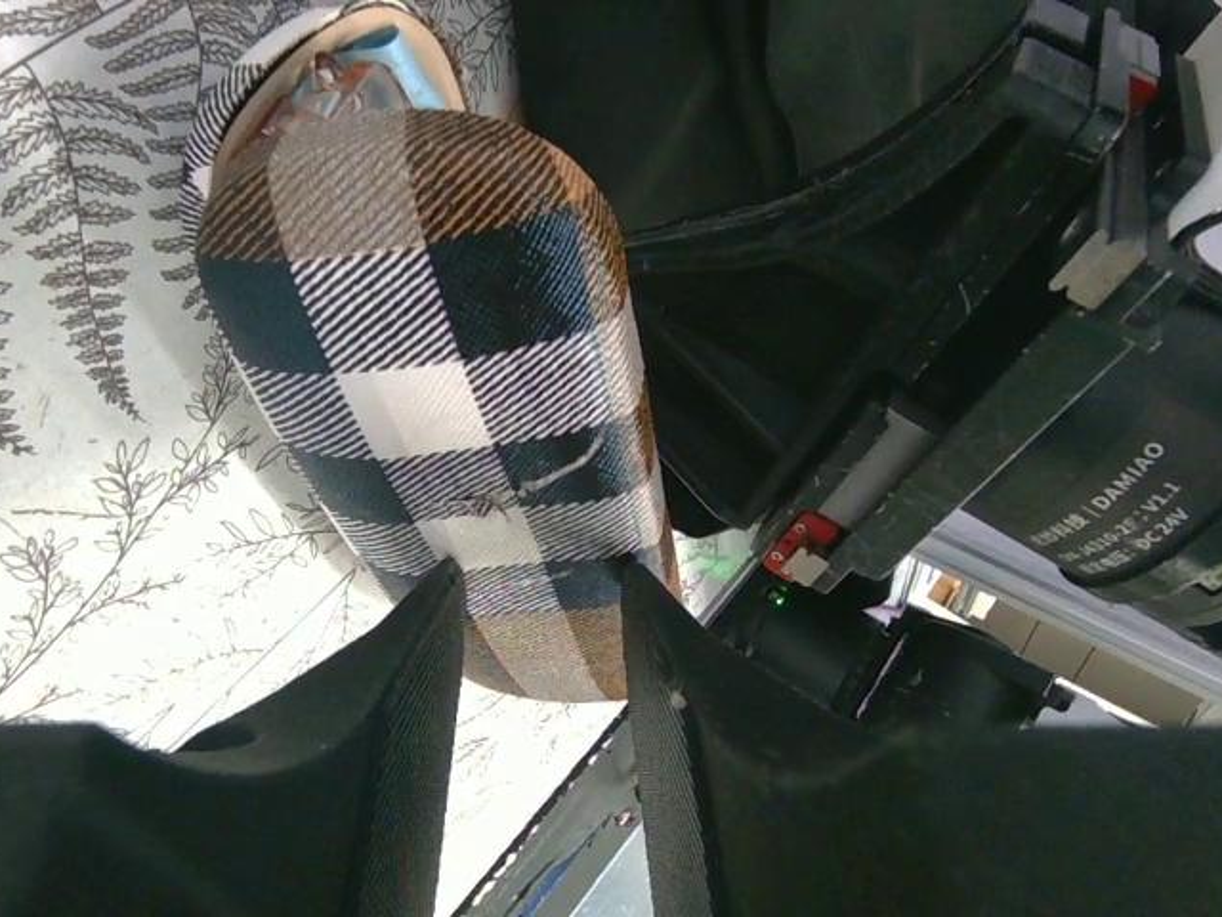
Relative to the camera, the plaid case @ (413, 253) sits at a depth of 11 cm.
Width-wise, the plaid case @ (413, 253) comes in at 6 cm.
